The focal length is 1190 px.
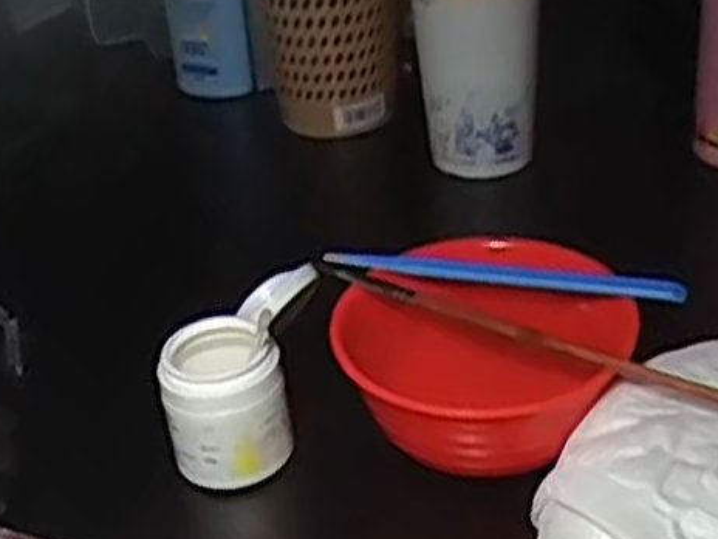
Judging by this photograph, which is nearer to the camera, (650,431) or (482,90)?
(650,431)

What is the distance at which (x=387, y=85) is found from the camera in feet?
2.29

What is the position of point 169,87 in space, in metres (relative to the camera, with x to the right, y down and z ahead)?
(-0.127, -0.123, 0.808)

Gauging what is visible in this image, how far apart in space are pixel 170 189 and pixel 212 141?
0.05 meters

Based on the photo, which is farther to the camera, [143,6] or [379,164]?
[143,6]

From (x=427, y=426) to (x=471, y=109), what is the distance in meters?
0.25

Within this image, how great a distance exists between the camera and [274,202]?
718 mm

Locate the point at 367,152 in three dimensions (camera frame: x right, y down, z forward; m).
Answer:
(0.005, -0.070, 0.709)

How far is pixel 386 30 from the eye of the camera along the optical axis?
68.1 centimetres

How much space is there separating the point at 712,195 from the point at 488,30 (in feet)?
0.53

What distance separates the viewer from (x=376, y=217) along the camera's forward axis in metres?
0.70

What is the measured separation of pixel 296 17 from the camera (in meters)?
0.67

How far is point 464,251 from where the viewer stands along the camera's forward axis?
1.517 feet

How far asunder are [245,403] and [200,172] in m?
0.33

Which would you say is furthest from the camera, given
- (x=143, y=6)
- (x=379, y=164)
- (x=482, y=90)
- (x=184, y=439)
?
(x=143, y=6)

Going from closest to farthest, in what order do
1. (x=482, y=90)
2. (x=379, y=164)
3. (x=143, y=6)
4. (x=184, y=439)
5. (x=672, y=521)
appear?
(x=672, y=521), (x=184, y=439), (x=482, y=90), (x=379, y=164), (x=143, y=6)

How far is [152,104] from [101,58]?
84 millimetres

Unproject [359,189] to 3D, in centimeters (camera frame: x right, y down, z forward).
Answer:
(0.1, -4.7, 70.6)

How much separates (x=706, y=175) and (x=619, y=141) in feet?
0.17

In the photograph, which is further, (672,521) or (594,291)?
(594,291)

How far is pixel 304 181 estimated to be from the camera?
28.43 inches

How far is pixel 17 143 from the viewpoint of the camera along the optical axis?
0.78 metres

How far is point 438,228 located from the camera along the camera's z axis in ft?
2.22
